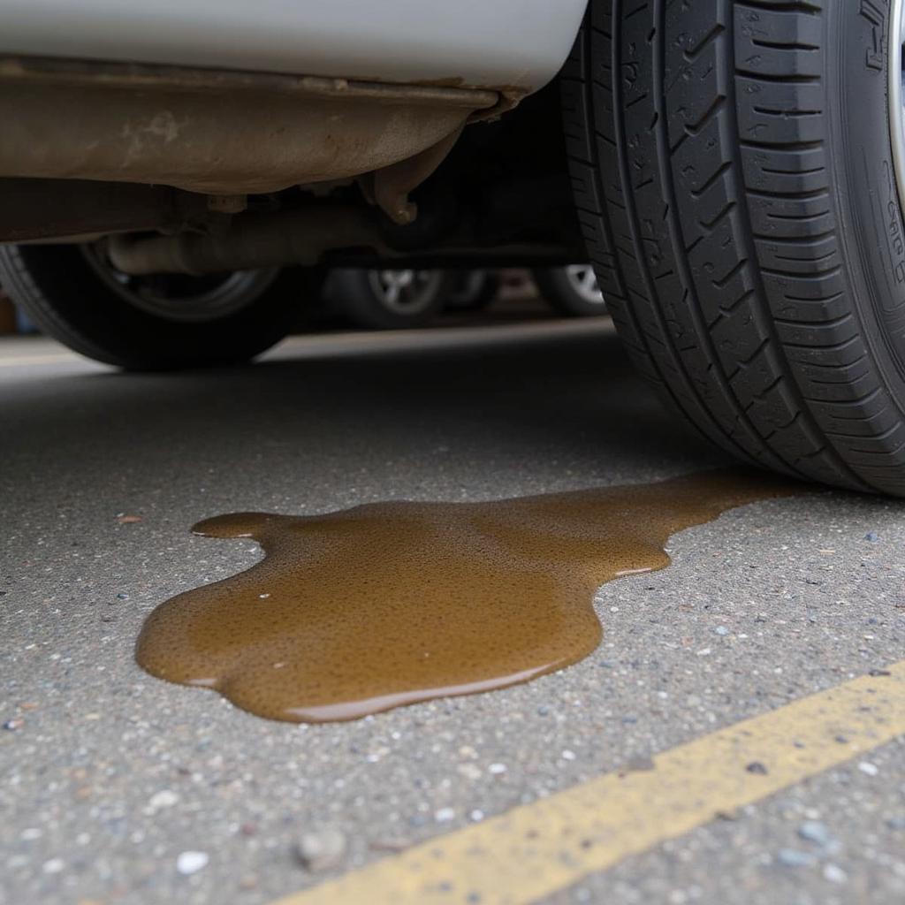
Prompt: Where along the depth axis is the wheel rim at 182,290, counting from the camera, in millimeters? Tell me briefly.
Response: The depth of the wheel rim at 182,290 is 3203 mm.

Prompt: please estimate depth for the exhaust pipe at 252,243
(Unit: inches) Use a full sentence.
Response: The estimated depth of the exhaust pipe at 252,243 from the camera is 97.5 in.

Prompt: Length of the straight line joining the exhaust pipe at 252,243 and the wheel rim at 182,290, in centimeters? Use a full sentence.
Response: The 3D distance between the exhaust pipe at 252,243 and the wheel rim at 182,290 comes to 77.4 cm.

